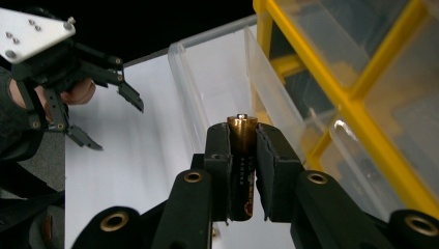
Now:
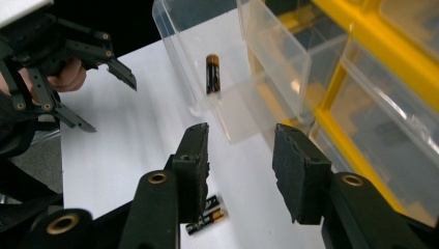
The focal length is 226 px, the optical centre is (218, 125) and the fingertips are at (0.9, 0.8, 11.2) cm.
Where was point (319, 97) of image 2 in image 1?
[310, 146]
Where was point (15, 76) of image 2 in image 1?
[32, 95]
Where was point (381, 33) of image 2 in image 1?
[362, 122]
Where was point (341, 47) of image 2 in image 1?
[330, 119]
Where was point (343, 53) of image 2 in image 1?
[331, 124]
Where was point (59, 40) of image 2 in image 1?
[75, 64]
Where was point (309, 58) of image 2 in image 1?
[304, 125]
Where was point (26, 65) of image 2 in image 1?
[43, 86]
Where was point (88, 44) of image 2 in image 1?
[101, 67]
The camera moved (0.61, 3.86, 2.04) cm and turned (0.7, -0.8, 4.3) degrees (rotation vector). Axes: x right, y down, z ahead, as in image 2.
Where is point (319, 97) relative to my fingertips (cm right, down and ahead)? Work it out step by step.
Match in image 1: (310, 146)
Lens distortion: small
Without the rotation = (310, 146) rotated by (-0.7, 0.8, -4.3) degrees = (315, 142)
Disparity in y = 142 − 97 = 45 px
Pixels from centre = 142 − 125 = 17 px
Depth = (focal length × move down − pixels from centre × move ahead) / disparity = (226 × 3.86 − 17 × 2.04) / 45 = (872.36 − 34.68) / 45 = 837.68 / 45 = 18.6 cm
Right of the camera = (x − centre x) × depth / focal length = (319 − 218) × 18.6 / 226 = 8.3 cm
Down from the camera = (y − centre y) × depth / focal length = (97 − 125) × 18.6 / 226 = -2.3 cm
Offset = (right, down, depth) − fingertips = (8.3, -2.3, 18.6) − (0.9, 0.8, 11.2) = (7.4, -3.1, 7.4) cm
Between the fingers? no
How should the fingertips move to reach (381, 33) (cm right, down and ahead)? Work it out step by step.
Match in image 1: (362, 122)
Lens distortion: small
Without the rotation = (362, 122) rotated by (-0.7, 0.8, -4.3) degrees = (366, 114)
Disparity in y = 114 − 33 = 81 px
Pixels from centre = 114 − 125 = -11 px
Depth = (focal length × move down − pixels from centre × move ahead) / disparity = (226 × 3.86 − (-11) × 2.04) / 81 = (872.36 − (-22.44)) / 81 = 894.8 / 81 = 11.0 cm
Right of the camera = (x − centre x) × depth / focal length = (381 − 218) × 11.0 / 226 = 7.9 cm
Down from the camera = (y − centre y) × depth / focal length = (33 − 125) × 11.0 / 226 = -4.5 cm
Offset = (right, down, depth) − fingertips = (7.9, -4.5, 11.0) − (0.9, 0.8, 11.2) = (7.0, -5.3, -0.2) cm
Between the fingers? no
